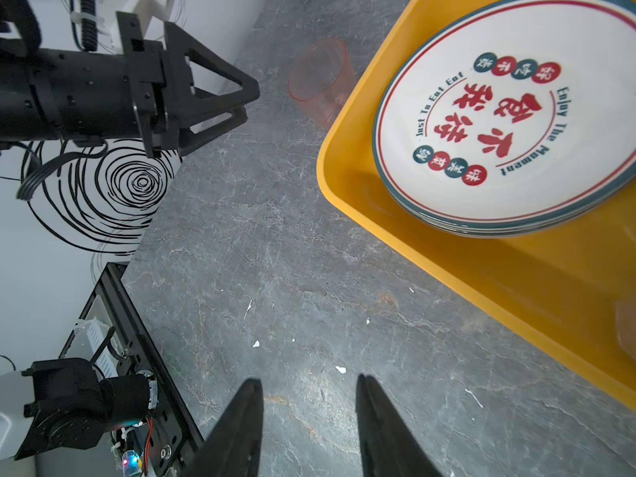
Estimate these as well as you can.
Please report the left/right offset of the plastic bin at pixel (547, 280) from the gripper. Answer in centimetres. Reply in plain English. Centering the tool tip on the plastic bin at pixel (547, 280) calls for a sideways translation of 18.9 centimetres right.
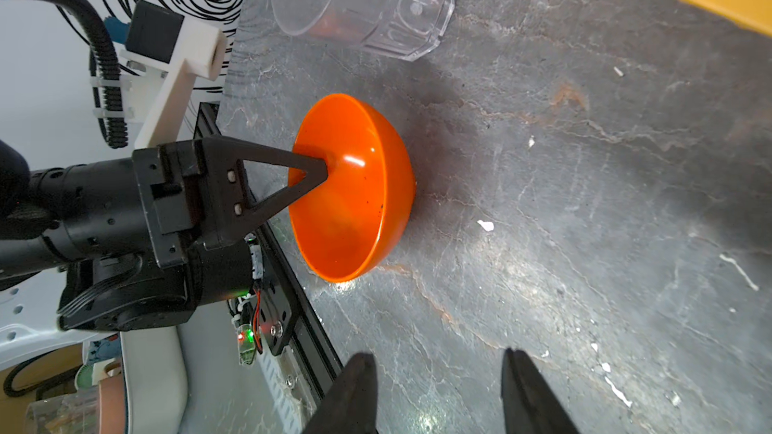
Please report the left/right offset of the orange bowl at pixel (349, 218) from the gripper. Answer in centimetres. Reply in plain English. Centering the tool tip on the orange bowl at pixel (349, 218) calls for a sideways translation of 6.4 centimetres left.
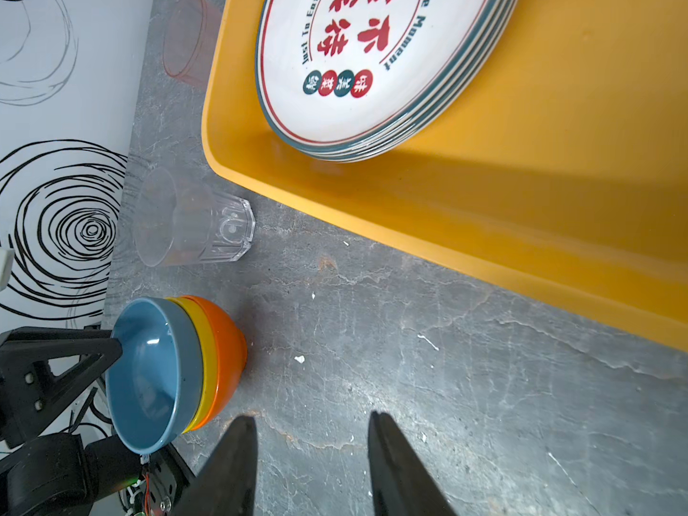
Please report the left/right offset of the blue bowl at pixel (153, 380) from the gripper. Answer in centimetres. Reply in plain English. Centering the tool tip on the blue bowl at pixel (153, 380) calls for a sideways translation of 14.5 centimetres left.
